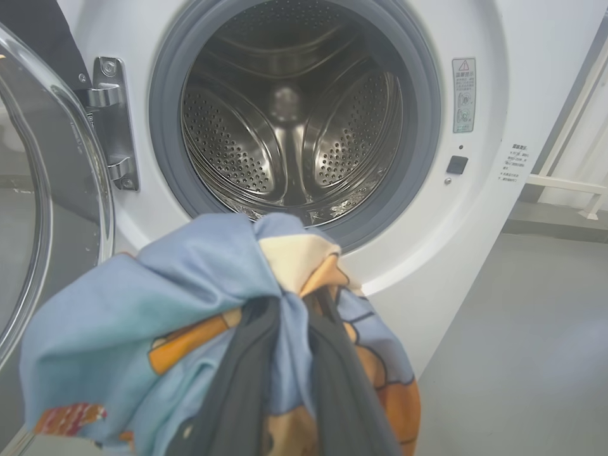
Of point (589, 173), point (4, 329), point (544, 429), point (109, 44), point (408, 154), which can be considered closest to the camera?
point (4, 329)

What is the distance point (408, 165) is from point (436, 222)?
0.096 m

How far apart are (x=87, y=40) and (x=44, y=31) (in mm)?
77

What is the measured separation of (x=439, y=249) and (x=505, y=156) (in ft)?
0.468

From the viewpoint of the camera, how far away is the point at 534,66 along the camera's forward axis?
0.318 m

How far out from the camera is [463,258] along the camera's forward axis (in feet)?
1.450

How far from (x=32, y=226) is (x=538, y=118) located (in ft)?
1.636

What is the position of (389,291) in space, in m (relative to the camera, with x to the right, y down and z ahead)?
(0.124, 0.093, 0.456)

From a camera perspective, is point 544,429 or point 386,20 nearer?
point 386,20

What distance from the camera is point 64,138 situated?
0.603 feet

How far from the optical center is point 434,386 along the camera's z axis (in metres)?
0.629

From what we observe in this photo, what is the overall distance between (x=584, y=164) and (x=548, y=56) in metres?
1.396

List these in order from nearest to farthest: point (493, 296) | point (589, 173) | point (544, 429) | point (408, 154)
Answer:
point (408, 154) < point (544, 429) < point (493, 296) < point (589, 173)

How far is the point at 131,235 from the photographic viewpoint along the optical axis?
0.370 metres

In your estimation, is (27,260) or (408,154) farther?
(408,154)

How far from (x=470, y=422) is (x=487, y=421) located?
0.123 feet

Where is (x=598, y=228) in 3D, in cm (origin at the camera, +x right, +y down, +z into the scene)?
(133.2, 0.5, 136.2)

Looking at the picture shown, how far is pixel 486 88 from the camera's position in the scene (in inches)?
13.39

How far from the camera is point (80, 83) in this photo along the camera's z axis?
0.803ft

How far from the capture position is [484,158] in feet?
1.246

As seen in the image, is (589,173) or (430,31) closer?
(430,31)

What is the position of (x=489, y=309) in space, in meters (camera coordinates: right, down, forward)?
(0.521, 0.229, 0.869)

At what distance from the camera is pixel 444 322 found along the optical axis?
1.669 ft
